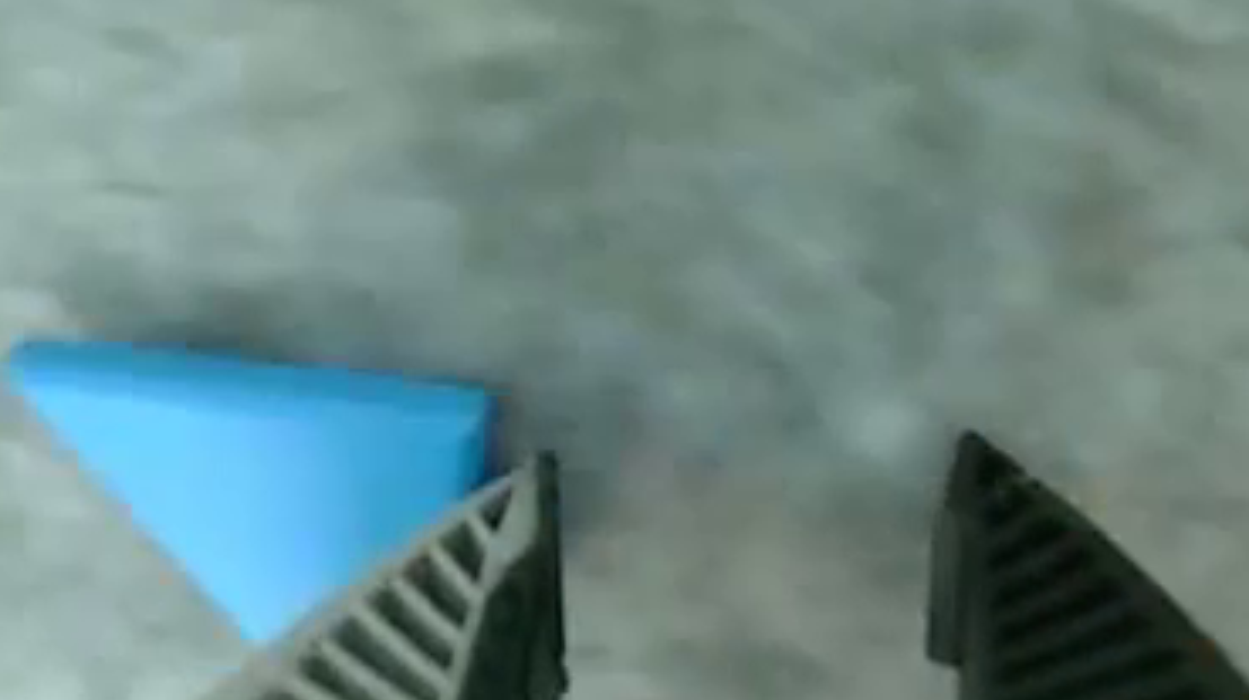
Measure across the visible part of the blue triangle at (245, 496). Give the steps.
Actual span ≈ 2.1 cm
Endpoints: (231, 620), (262, 358)
Apparent span = √((262 - 231)² + (620 - 358)²) = 264 px
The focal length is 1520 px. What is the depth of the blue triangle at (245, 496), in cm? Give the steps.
Distance from the camera = focal length × actual span / apparent span = 1520 × 2.1 / 264 = 12.1 cm
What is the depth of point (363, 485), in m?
0.12
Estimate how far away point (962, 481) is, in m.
0.12
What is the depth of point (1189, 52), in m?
0.11
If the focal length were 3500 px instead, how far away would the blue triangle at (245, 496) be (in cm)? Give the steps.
Distance from the camera = focal length × actual span / apparent span = 3500 × 2.1 / 264 = 27.8 cm
